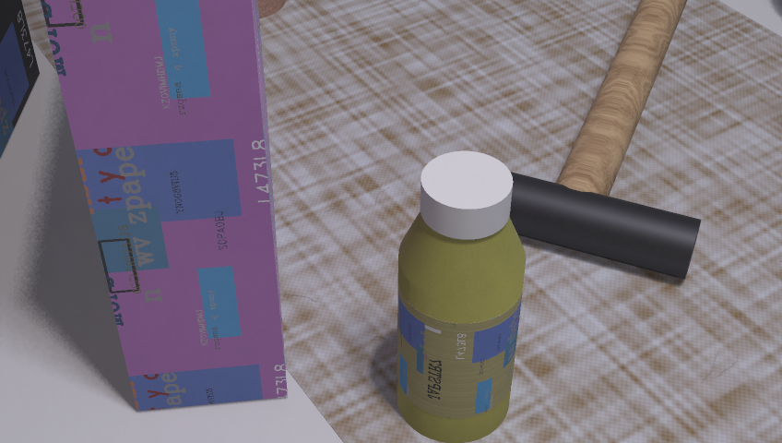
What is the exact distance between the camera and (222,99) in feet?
1.098

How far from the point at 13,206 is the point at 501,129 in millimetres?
242

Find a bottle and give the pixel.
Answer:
(459, 300)

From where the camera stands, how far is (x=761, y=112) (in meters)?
0.575

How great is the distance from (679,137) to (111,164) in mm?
317

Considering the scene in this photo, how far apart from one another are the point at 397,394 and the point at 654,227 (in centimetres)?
13.5

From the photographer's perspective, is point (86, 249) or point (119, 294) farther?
point (86, 249)

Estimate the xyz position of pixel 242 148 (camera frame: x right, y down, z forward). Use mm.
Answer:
(-47, -23, 348)

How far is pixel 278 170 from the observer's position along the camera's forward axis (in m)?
0.537

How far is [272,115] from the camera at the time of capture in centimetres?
57.1

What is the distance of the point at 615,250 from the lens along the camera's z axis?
476 millimetres

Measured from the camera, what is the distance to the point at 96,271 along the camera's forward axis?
1.589 ft

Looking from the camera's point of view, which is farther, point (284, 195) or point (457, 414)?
point (284, 195)

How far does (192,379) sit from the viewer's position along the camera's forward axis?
0.417 metres

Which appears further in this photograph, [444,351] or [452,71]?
[452,71]

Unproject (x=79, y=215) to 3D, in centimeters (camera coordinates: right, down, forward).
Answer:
(-14.5, -0.3, 51.2)

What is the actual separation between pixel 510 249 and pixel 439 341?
0.041 m

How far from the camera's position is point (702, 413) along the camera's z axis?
0.426 metres
